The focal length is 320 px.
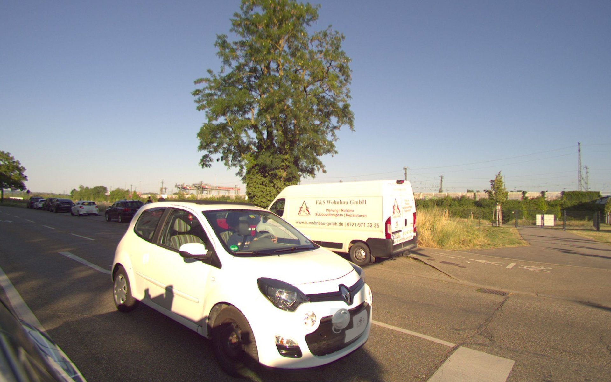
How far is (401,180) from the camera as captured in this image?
30.4 feet

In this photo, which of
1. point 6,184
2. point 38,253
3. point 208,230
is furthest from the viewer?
point 6,184

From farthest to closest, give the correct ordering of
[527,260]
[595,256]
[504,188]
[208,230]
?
[504,188] > [595,256] > [527,260] > [208,230]

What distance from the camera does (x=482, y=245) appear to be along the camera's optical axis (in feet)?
45.3

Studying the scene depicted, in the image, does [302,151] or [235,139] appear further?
[302,151]

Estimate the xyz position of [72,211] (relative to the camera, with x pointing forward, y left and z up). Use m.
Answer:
(31.40, 22.62, -2.12)

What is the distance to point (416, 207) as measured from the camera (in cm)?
1006

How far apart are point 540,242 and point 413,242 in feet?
36.1

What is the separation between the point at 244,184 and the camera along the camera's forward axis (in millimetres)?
25979

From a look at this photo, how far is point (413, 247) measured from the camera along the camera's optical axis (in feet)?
31.8

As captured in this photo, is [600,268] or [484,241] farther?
[484,241]

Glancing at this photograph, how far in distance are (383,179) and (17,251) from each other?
10485 mm

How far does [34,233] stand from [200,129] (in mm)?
9936

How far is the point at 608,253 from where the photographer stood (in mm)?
12002

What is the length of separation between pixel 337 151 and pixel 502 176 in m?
21.1

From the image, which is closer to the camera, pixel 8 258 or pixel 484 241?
pixel 8 258

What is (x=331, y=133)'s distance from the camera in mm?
25266

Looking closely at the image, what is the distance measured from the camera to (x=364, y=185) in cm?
922

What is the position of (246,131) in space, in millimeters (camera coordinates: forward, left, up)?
(25472, 4379, 4539)

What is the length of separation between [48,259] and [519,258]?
45.1ft

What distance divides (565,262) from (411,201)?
5.18 metres

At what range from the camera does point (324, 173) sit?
22.1 meters

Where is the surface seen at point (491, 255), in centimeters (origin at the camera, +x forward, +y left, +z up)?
(1107, -664, -221)
